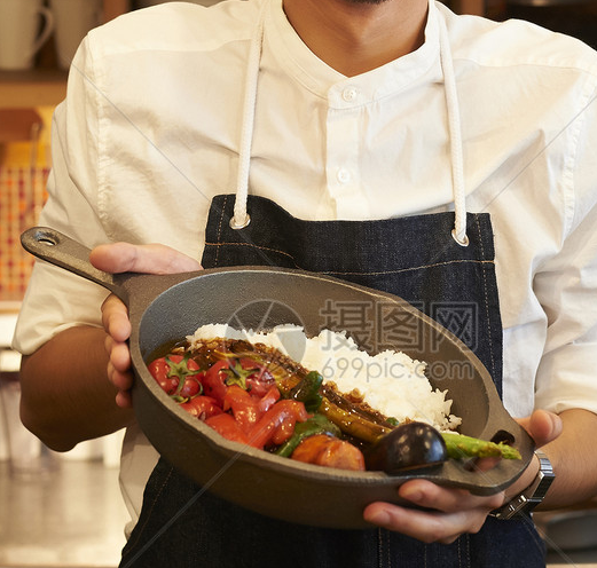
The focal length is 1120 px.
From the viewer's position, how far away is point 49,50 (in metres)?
2.43

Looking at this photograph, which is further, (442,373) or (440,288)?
(440,288)

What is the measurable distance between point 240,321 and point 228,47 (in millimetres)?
396

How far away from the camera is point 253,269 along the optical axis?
1.10 m

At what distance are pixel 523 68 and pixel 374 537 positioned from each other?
22.7 inches

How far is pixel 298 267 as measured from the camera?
1263 mm

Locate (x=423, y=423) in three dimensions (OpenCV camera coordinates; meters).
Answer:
(0.09, 0.10, 0.83)

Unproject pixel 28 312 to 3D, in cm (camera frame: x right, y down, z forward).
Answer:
(-32, 3, 133)

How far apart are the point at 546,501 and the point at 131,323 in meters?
0.55

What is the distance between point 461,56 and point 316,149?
0.69 feet

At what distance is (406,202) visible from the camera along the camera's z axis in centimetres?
128

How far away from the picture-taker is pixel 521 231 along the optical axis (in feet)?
4.21

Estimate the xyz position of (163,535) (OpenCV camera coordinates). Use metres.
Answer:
(-0.15, 0.29, 1.27)

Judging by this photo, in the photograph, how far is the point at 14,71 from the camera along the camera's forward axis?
2.28m

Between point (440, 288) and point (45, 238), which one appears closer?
point (45, 238)

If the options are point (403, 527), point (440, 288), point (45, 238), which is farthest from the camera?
point (440, 288)

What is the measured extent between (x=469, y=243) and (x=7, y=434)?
147cm

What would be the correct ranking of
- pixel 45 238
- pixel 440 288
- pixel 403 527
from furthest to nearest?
pixel 440 288
pixel 45 238
pixel 403 527

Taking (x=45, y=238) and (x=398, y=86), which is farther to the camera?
(x=398, y=86)

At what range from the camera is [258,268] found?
1105 mm

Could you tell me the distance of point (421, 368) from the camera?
1.08 meters

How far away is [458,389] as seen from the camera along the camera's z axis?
103 centimetres

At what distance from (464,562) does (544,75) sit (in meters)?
0.58
